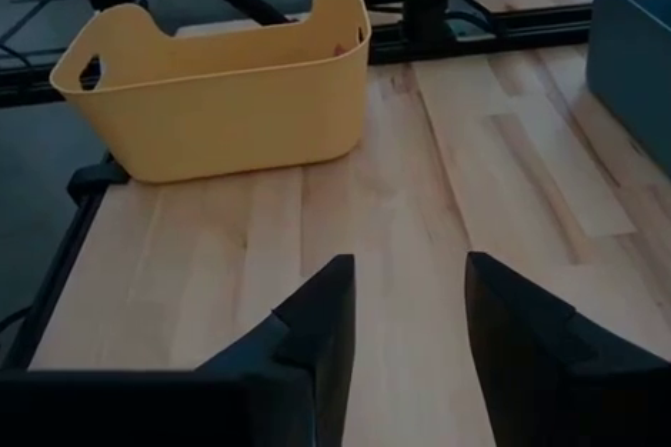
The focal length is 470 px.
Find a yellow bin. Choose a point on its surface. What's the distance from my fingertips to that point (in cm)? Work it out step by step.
Where the fingertips would meet: at (400, 271), depth ≈ 10.9 cm
Yellow bin: at (226, 103), depth ≈ 38.6 cm
Ahead = object depth − fingertip depth = 38.6 − 10.9 = 27.7 cm
Right of the fingertips ≈ -11.8 cm
Down from the fingertips ≈ -9.2 cm
Straight-line distance = √(ahead² + right² + down²) = √(27.7² + (-11.8)² + (-9.2)²) = 31.5 cm
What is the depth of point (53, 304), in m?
0.366
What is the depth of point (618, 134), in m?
0.458
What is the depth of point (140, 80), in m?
0.516
